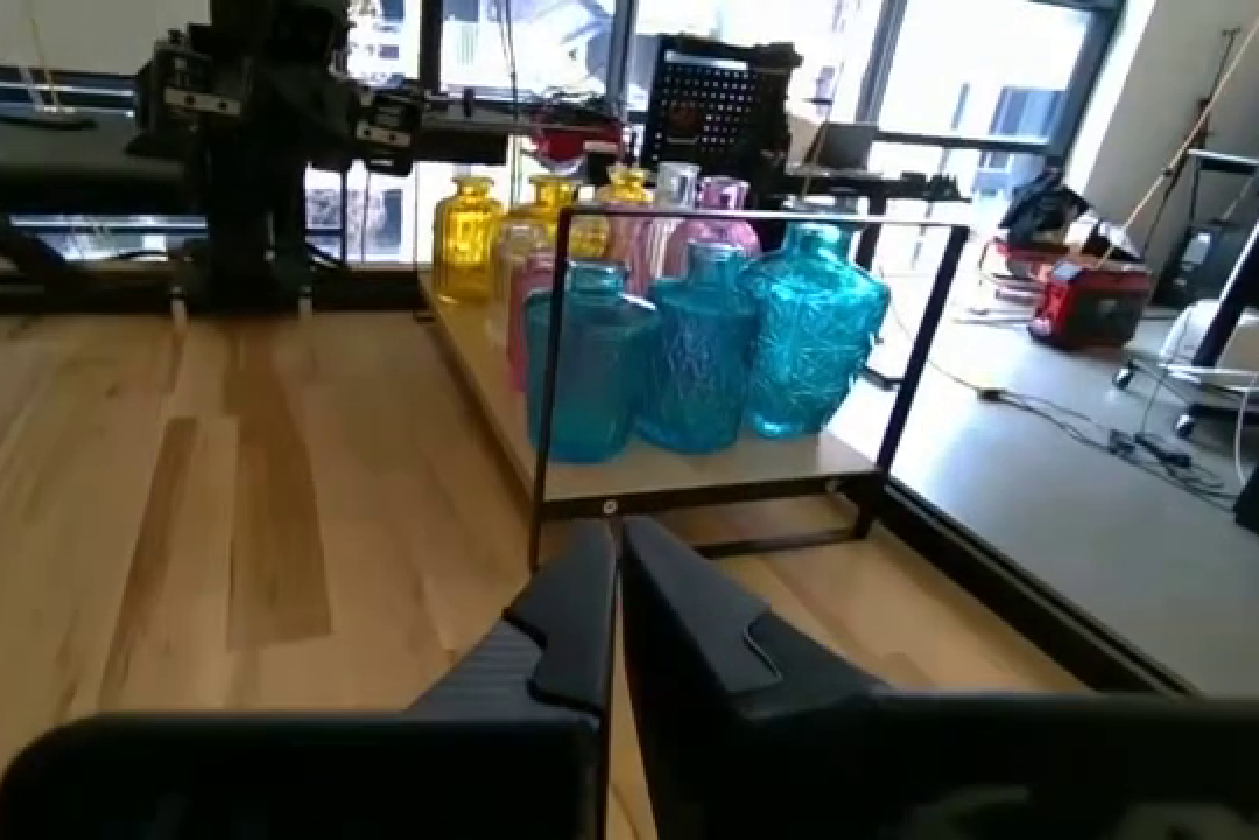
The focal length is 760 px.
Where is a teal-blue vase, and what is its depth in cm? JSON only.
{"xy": [821, 302], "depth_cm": 39.5}
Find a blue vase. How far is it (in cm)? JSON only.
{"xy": [707, 313], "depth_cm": 38.5}
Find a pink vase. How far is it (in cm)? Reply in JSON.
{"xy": [723, 190], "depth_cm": 48.0}
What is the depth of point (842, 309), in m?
0.400
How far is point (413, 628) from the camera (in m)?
0.338
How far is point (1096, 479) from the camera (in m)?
2.574
